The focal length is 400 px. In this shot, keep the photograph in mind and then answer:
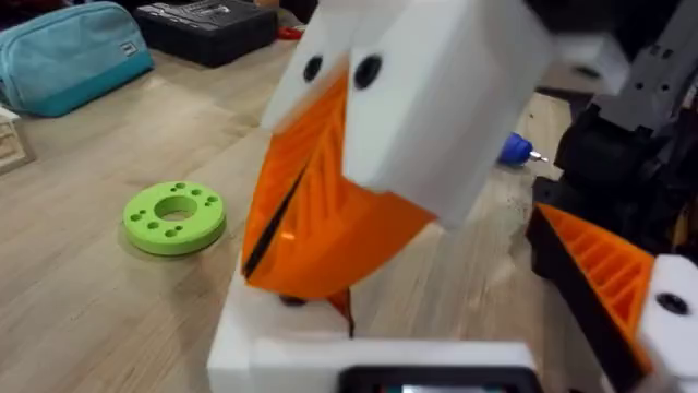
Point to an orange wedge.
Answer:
[594,272]

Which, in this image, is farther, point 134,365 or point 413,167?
point 134,365

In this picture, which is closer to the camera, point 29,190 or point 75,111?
point 29,190

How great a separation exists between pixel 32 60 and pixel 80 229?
0.817ft

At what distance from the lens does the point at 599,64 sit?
0.392 feet

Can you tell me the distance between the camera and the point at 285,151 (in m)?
0.167

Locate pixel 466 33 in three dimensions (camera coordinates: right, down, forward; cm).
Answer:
(3.2, -4.4, 10.4)

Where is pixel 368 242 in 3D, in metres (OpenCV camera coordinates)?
(0.007, 0.013, 0.122)

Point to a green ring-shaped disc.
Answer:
(175,216)

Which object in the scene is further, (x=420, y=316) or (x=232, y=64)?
(x=232, y=64)

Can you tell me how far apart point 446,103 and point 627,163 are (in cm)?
33.9

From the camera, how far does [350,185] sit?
11.7cm

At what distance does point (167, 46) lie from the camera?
695mm

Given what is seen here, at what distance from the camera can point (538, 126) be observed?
724 mm

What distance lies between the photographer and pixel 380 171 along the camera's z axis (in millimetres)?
105

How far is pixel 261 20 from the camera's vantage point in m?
0.769

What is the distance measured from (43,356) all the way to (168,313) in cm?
8.0

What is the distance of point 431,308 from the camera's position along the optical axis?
0.358m

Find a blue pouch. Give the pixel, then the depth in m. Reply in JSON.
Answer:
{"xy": [65, 55], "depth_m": 0.499}

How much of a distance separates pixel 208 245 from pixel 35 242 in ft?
0.467
